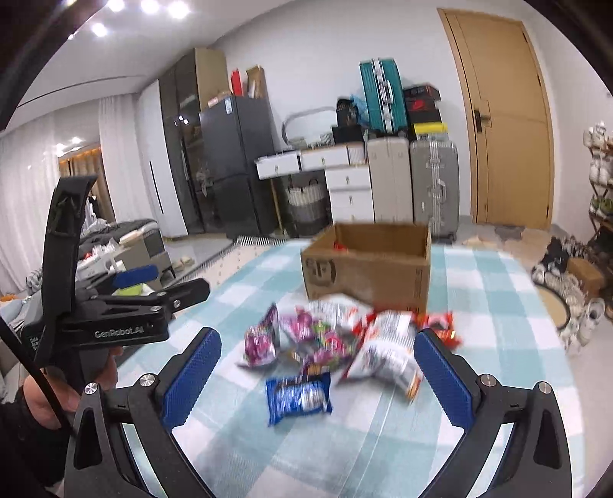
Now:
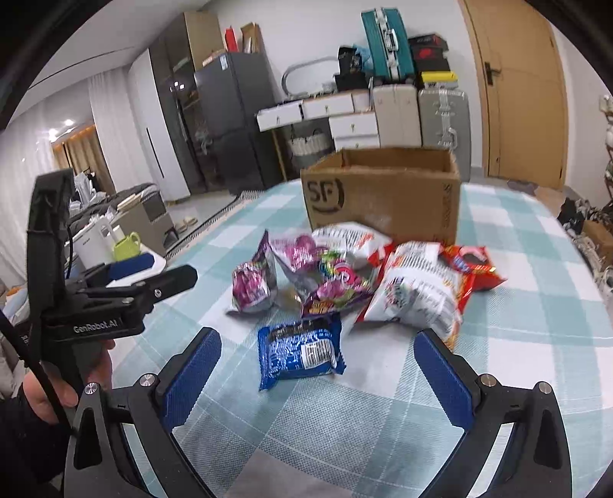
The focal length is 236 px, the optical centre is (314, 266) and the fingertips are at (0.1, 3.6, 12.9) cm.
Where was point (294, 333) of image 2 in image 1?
[295, 384]
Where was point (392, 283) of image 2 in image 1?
[368, 351]
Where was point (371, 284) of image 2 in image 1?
[353, 349]
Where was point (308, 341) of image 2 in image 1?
[306, 390]
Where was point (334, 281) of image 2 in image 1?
[326, 351]
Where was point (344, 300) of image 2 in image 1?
[333, 363]
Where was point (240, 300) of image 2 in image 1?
[251, 357]
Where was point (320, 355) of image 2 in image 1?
[315, 400]
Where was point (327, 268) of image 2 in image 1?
[320, 339]
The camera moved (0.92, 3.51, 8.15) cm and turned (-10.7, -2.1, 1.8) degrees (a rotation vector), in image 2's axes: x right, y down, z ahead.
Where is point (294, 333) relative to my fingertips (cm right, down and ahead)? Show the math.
Match in image 1: (295, 384)
Lens distortion: too large to triangulate
Depth ≈ 22.5 cm
Right of the camera ≈ -2.0 cm
Down from the camera ≈ 6.6 cm
From the fingertips = (right, down, depth) - fingertips = (-2.0, 6.6, 22.5) - (0.1, 3.6, 12.9) = (-2.1, 3.0, 9.6) cm
Would closing now pinch that exact spot? no
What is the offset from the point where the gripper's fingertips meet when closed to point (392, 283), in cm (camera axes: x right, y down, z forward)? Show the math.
Match in image 1: (368, 351)
Lens distortion: too large to triangulate
Depth ≈ 20.7 cm
Right of the camera ≈ 7.1 cm
Down from the camera ≈ 1.6 cm
From the fingertips = (right, down, depth) - fingertips = (7.1, 1.6, 20.7) - (0.1, 3.6, 12.9) = (7.0, -2.0, 7.8) cm
Would closing now pinch that exact spot? no
